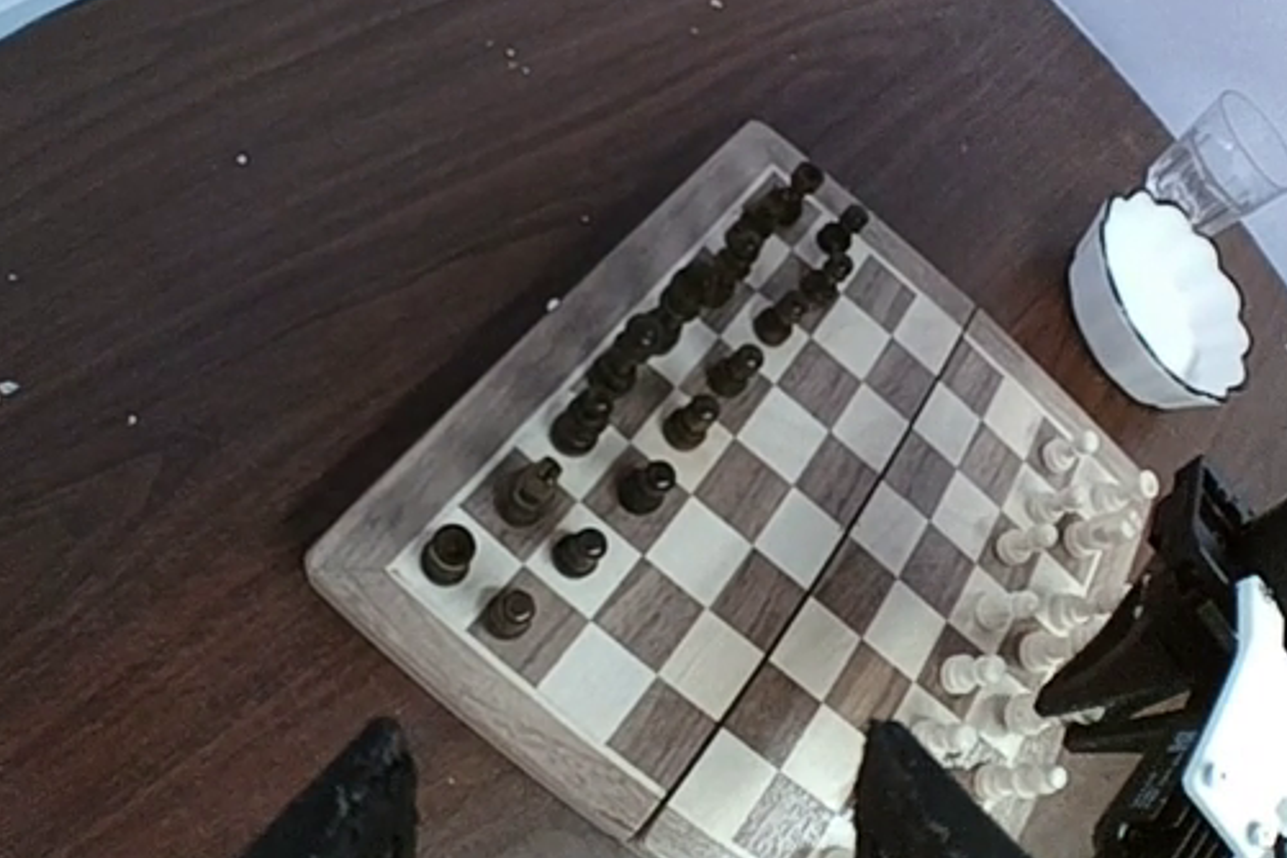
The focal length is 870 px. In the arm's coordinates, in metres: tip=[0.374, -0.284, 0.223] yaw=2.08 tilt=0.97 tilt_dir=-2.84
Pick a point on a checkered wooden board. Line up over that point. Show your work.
Checkered wooden board: pixel (764, 800)
Spot straight below the gripper: (460, 759)
Offset right in the picture ≈ 0.103 m
Offset up in the picture ≈ -0.014 m
Picture right, in the arm's axes = (cos(yaw), sin(yaw)) = (cos(2.08), sin(2.08)) = (-0.487, 0.873)
Picture up, in the arm's axes = (-sin(yaw), cos(yaw)) = (-0.873, -0.487)
Move = offset right × picture right + offset up × picture up = 0.103 × (-0.487, 0.873) + (-0.014) × (-0.873, -0.487) = (-0.038, 0.097) m
Goal = tip + move = (0.374, -0.284) + (-0.038, 0.097) = (0.336, -0.187) m
Length of the move = √((-0.038)² + 0.097²) = 0.104 m
Lined up to begin with (within 0.02 m)? 0.104 ≥ 0.02, so no
